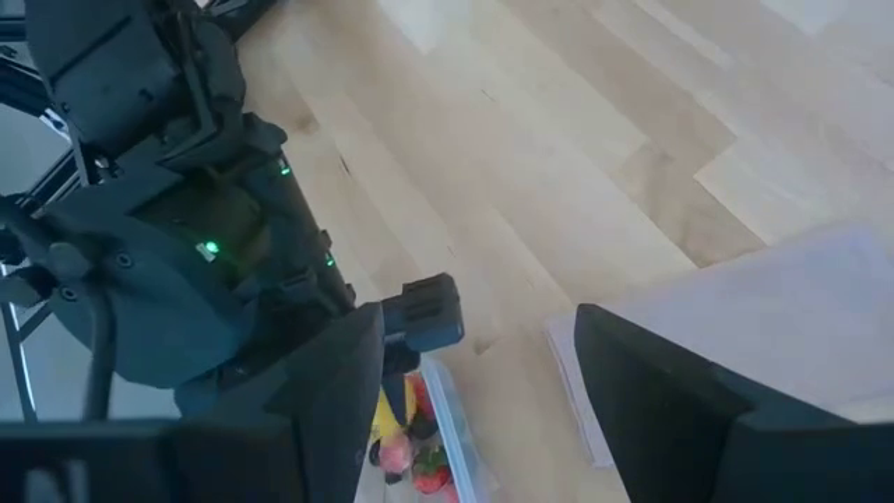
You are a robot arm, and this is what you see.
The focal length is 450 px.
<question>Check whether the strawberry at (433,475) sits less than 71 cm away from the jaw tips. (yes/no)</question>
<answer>yes</answer>
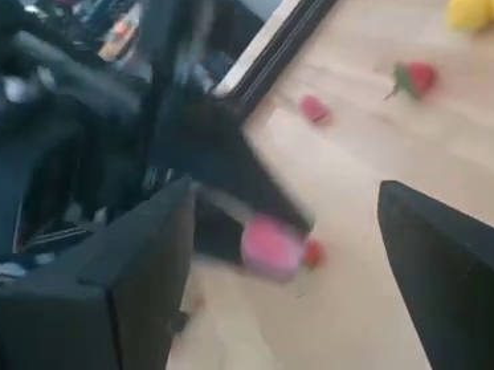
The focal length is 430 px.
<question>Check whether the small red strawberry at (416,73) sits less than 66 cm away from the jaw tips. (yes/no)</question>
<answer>yes</answer>
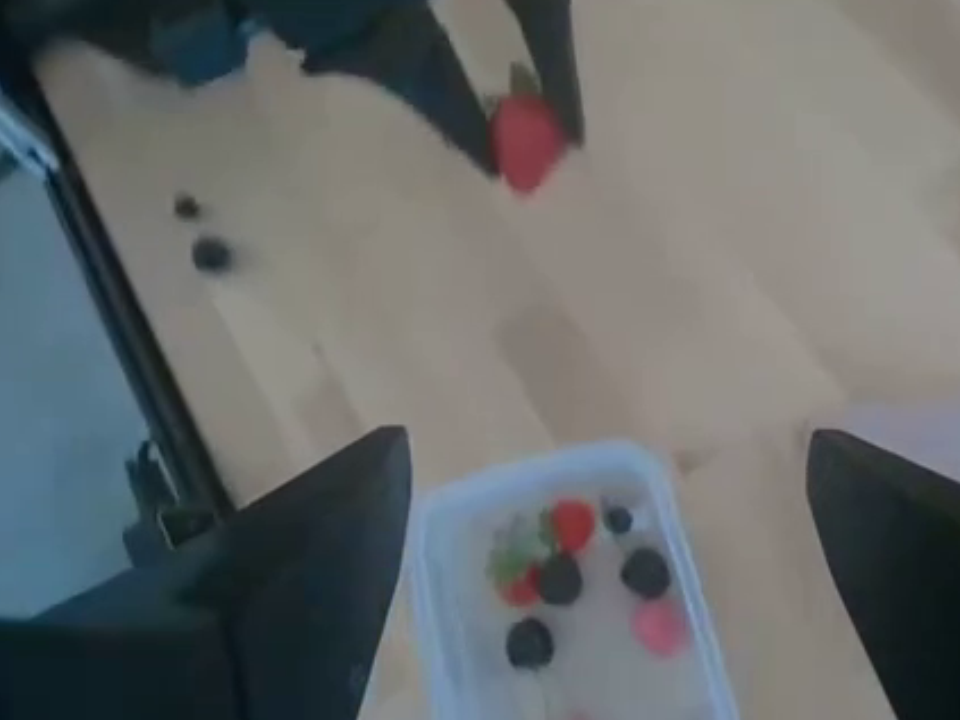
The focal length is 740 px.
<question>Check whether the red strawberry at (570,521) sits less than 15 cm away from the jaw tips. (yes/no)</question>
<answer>no</answer>
